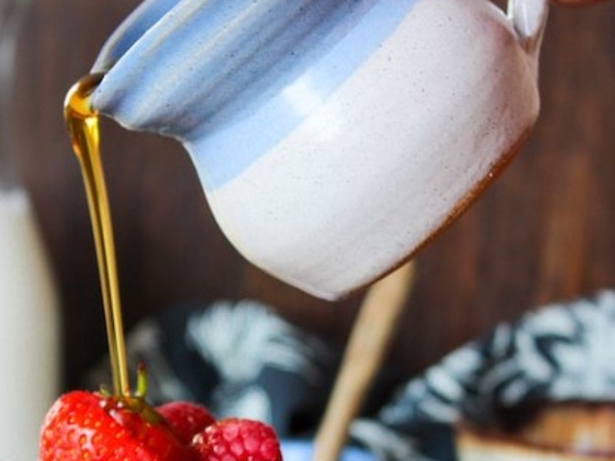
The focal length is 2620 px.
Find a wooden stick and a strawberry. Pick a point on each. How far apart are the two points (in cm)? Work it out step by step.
Wooden stick: at (357, 369), depth ≈ 82.6 cm
Strawberry: at (107, 457), depth ≈ 53.8 cm
Offset in the image plane ≈ 7.5 cm
Depth offset = 82.6 − 53.8 = 28.8 cm
Distance = √(offset in the image plane² + depth offset²) = √(7.5² + 28.8²) = 29.8 cm
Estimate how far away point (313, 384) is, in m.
0.901
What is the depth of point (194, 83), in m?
0.525
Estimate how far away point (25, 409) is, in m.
0.905
